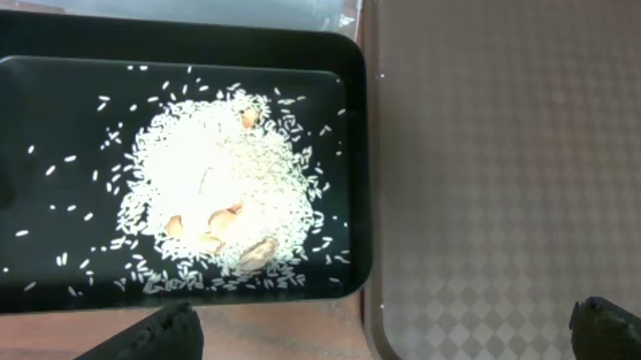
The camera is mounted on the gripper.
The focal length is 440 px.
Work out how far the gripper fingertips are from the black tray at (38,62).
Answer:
around 342 millimetres
